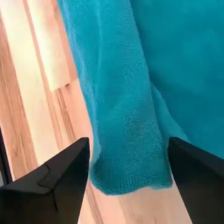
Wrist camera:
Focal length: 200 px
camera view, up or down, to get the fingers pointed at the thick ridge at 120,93 Up.
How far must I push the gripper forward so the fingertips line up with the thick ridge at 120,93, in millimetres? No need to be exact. Approx. 15 mm.
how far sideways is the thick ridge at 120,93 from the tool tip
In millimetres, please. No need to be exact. Left: 7 mm.
